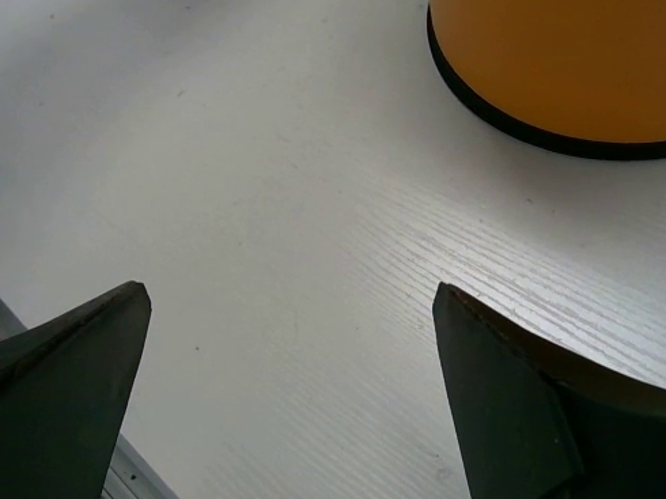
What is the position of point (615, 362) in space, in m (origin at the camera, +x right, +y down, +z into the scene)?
(0.135, 0.054, 0.259)

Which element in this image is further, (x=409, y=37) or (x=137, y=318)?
(x=409, y=37)

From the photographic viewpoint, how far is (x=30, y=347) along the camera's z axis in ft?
0.31

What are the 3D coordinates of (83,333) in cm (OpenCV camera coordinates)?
(-5.1, 1.7, 10.7)

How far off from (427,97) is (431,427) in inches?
7.88

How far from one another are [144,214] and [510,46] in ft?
0.84

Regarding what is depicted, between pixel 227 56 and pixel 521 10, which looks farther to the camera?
pixel 227 56

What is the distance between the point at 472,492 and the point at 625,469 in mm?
65

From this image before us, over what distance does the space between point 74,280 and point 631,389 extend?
365 millimetres

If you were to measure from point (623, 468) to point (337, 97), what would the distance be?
32.6 cm

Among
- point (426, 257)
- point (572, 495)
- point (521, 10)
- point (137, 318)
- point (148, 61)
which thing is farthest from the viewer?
point (148, 61)

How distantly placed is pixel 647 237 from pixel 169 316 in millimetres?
276

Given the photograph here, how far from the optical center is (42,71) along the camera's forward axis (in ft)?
1.52

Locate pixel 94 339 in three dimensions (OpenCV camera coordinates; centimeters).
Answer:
(-5.1, 1.9, 11.2)

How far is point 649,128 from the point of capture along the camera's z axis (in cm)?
26.9

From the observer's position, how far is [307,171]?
34.5 cm

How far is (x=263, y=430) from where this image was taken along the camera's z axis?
0.29 meters

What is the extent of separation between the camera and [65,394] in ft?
0.33

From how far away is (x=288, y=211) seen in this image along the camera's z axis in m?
0.34

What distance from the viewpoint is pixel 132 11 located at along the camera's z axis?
0.46 metres

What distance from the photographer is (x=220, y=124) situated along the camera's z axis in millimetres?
381

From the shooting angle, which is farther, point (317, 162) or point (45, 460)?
point (317, 162)

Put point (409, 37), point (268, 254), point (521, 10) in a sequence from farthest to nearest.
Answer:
point (409, 37)
point (268, 254)
point (521, 10)
